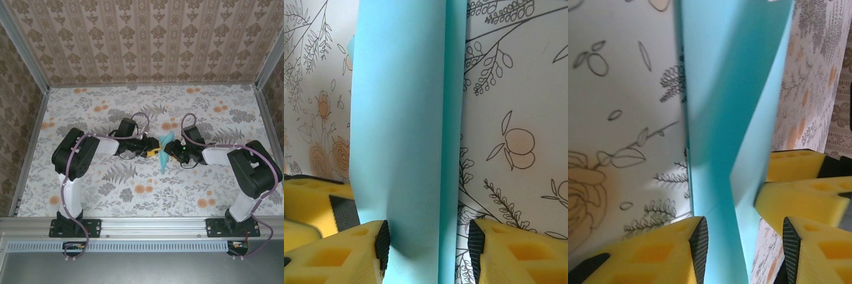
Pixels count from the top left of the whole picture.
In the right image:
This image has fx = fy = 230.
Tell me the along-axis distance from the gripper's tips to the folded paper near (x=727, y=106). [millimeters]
Approximately 32 millimeters

